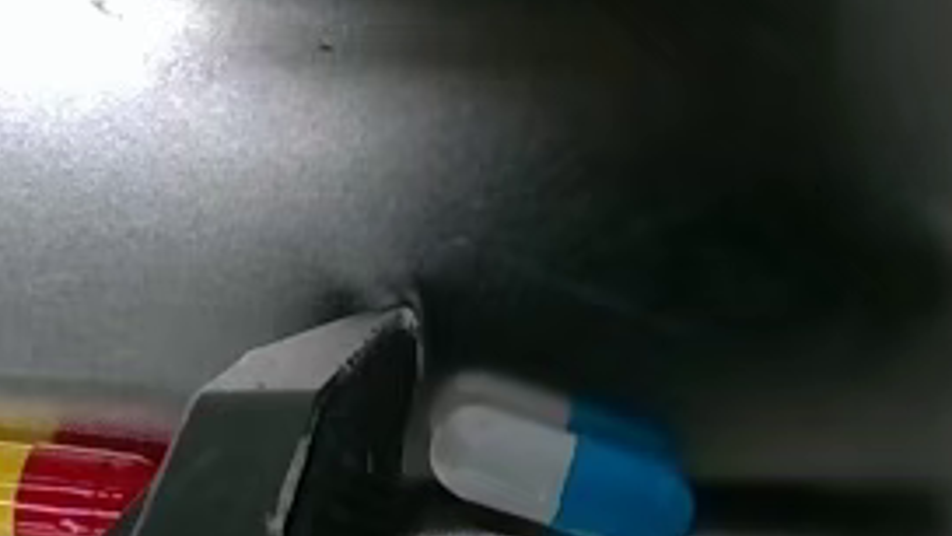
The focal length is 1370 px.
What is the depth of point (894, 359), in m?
0.107
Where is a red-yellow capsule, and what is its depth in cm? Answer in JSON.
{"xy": [26, 481], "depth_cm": 9.9}
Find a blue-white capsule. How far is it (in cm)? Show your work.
Position in the image: (558, 474)
Edge pixels: (430, 430), (693, 514)
Span in the image = √((693 - 430)² + (514 - 430)²) = 276 px
Actual span ≈ 2.1 cm
Depth = focal length · actual span / span in the image = 1370 · 2.1 / 276 = 10.4 cm
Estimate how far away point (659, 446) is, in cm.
10.6
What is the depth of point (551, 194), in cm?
10.1
